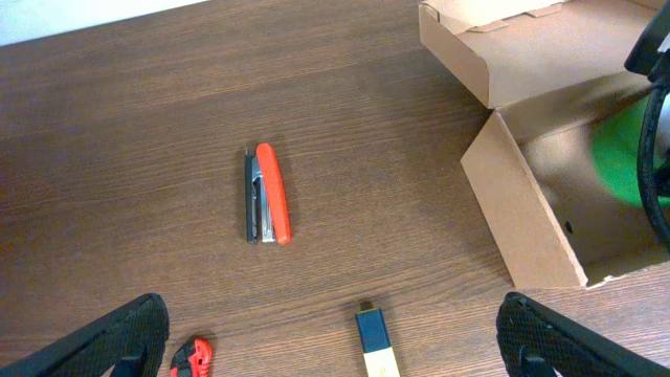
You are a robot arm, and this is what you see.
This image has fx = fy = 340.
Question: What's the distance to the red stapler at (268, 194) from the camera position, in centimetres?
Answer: 33.8 cm

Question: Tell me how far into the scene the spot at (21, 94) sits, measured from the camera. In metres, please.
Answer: 0.427 m

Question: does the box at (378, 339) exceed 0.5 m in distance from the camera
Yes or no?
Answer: no

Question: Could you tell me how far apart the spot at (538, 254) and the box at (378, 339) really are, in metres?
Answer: 0.147 m

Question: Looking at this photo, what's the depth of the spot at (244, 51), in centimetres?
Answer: 41.7 cm

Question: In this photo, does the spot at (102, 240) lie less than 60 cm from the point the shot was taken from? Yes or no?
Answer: yes

